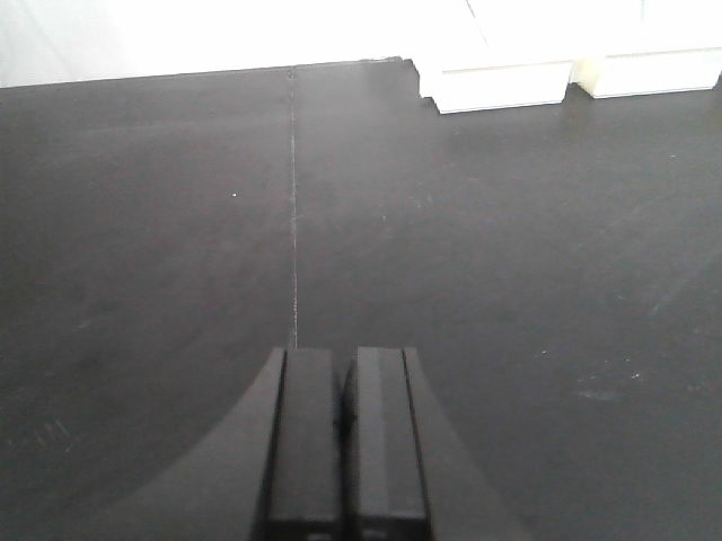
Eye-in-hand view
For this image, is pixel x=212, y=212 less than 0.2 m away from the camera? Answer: no
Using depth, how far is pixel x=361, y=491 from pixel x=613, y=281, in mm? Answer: around 315 mm
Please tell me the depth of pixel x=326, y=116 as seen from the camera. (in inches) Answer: around 23.5 in
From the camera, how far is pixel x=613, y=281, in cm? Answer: around 34.4 cm
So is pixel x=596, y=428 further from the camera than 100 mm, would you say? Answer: yes
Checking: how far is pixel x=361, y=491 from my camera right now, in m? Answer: around 0.074 m
